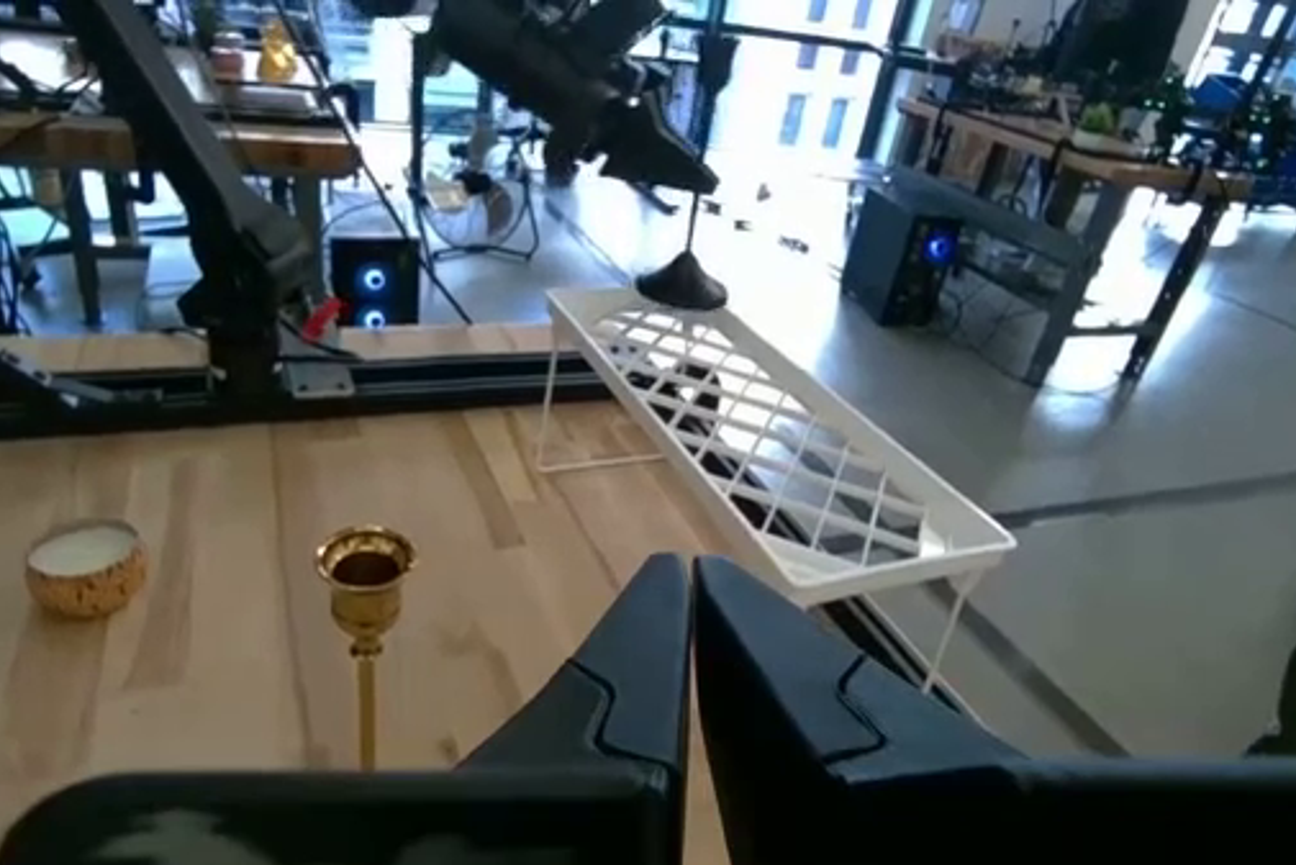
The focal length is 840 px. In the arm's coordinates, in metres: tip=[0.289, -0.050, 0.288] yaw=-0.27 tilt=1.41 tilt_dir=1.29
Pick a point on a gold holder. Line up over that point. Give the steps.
Gold holder: at (363, 591)
Spot straight below the gripper: below the picture
Error right in the picture ≈ -0.084 m
Error up in the picture ≈ 0.121 m
Picture right, in the arm's axes = (cos(yaw), sin(yaw)) = (cos(-0.27), sin(-0.27)) = (0.964, -0.267)
Picture up, in the arm's axes = (-sin(yaw), cos(yaw)) = (0.267, 0.964)
Move = error right · picture right + error up · picture up = -0.084 · (0.964, -0.267) + 0.121 · (0.267, 0.964) = (-0.049, 0.139) m
Target = tip + move = (0.289, -0.050) + (-0.049, 0.139) = (0.240, 0.089) m
Length of the move = √((-0.049)² + 0.139²) = 0.147 m
Lined up before moving (within 0.02 m)? 0.147 ≥ 0.02, so no
